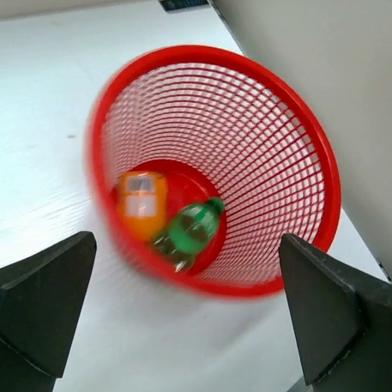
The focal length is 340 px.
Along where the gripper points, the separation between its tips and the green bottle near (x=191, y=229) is 160 millimeters.
